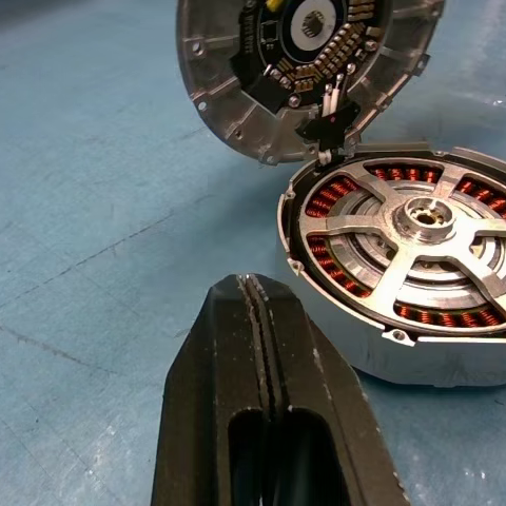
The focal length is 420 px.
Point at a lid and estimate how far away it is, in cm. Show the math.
Position in the image: (288, 78)
Opposite edges: (185, 82), (405, 82)
Size in the image = 405 - 185 = 220 px
True size ≈ 8.1 cm
Depth = focal length × true size / size in the image = 420 × 8.1 / 220 = 15.5 cm
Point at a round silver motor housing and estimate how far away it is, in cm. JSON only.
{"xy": [399, 353], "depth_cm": 11.8}
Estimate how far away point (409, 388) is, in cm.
13.0
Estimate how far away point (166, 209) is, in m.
0.198
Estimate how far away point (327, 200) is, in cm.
15.6
